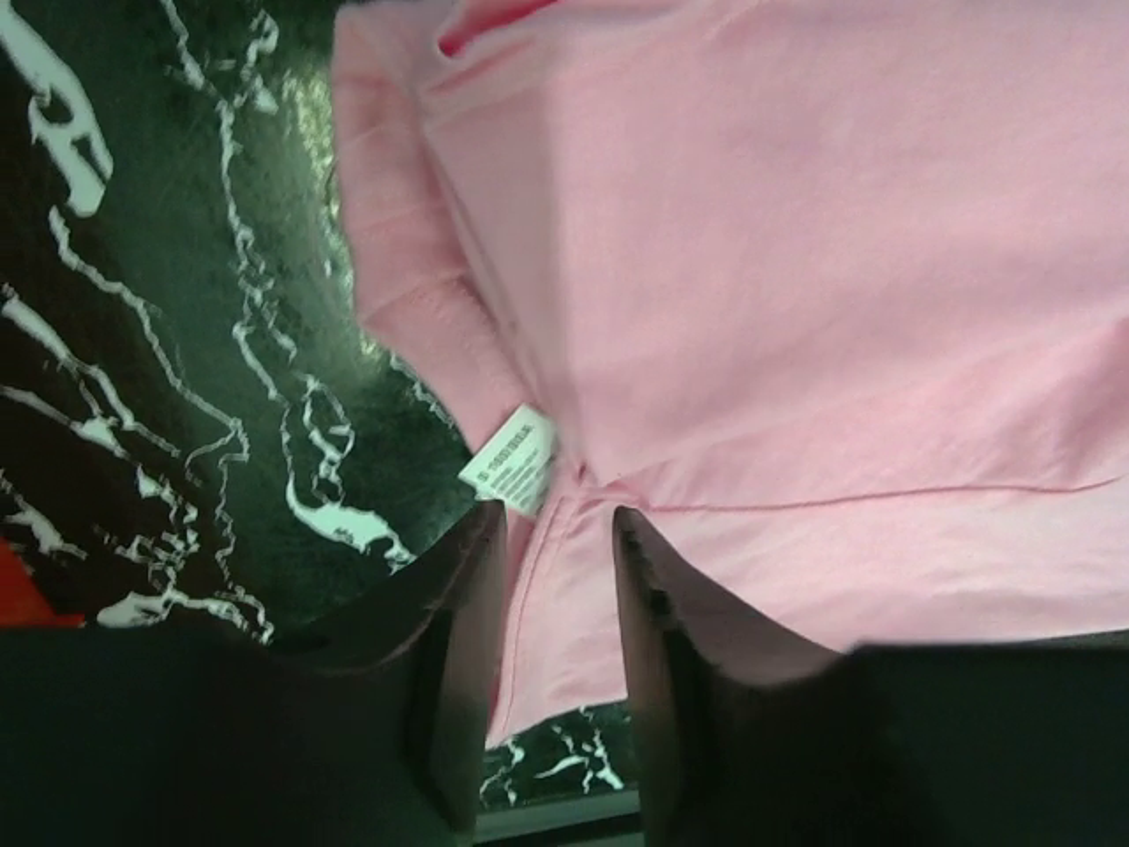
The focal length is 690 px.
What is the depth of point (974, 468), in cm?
21.3
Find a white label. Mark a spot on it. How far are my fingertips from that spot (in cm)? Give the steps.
Where the fingertips would meet: at (558, 519), depth: about 14.9 cm
White label: at (512, 463), depth: about 19.7 cm
Ahead = object depth - fingertip depth = 19.7 - 14.9 = 4.8 cm
Right of the fingertips: about -1.4 cm
Down from the fingertips: about -1.0 cm
Total distance = sqrt(ahead^2 + right^2 + down^2) = sqrt(4.8^2 + (-1.4)^2 + (-1.0)^2) = 5.1 cm
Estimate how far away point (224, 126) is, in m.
0.146
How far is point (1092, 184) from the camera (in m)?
0.154
